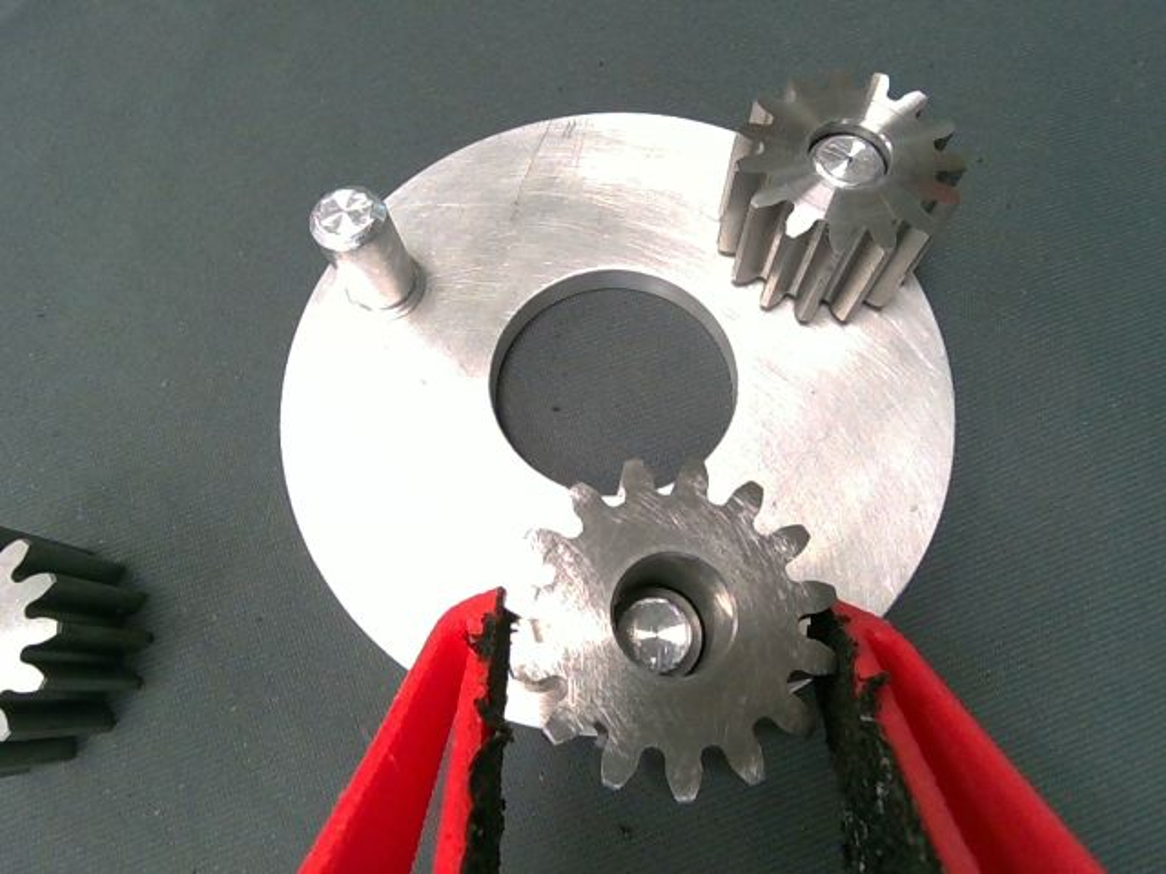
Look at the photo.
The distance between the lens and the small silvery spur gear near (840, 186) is 12 centimetres.
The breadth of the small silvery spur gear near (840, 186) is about 4 centimetres.
